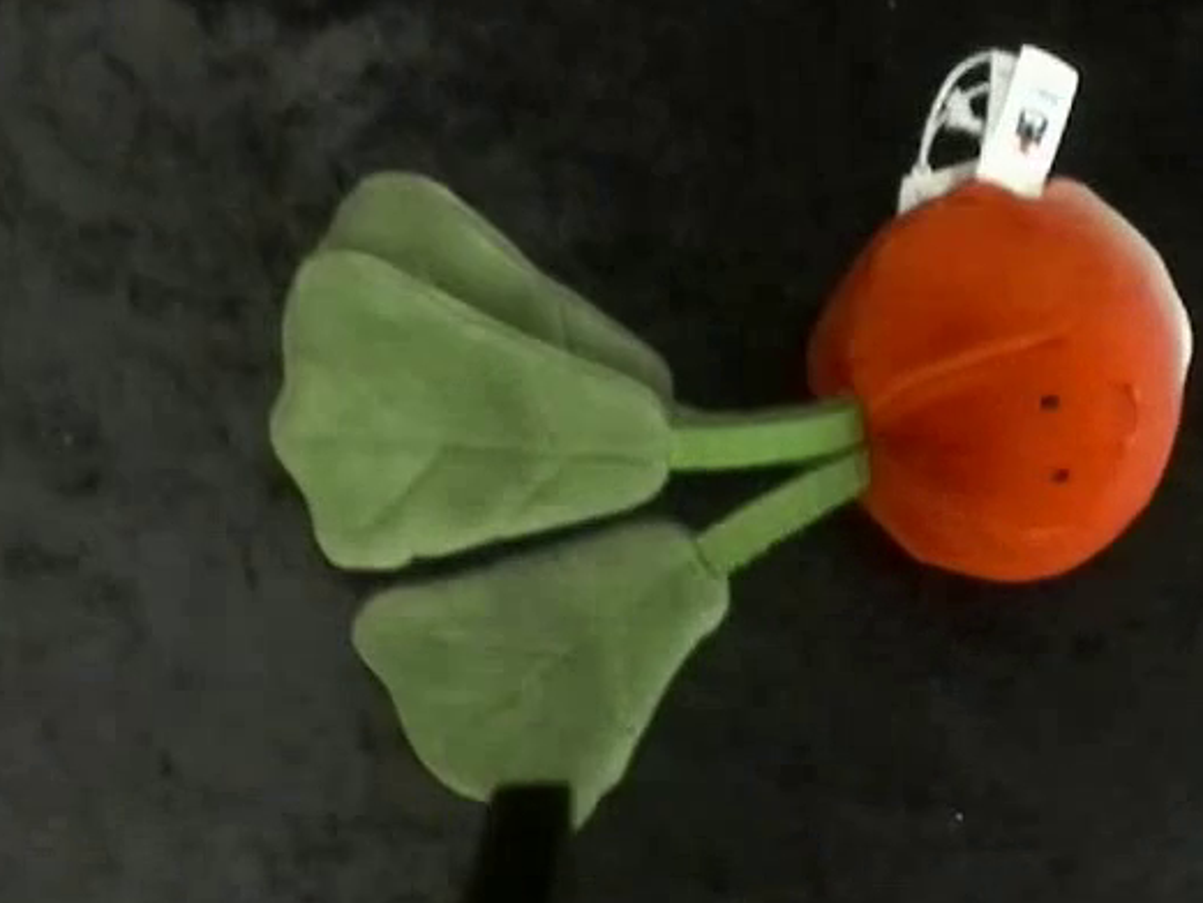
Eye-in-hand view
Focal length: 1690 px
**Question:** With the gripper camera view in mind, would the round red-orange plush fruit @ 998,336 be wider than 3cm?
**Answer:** Yes

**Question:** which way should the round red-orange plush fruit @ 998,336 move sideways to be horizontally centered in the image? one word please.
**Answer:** Left

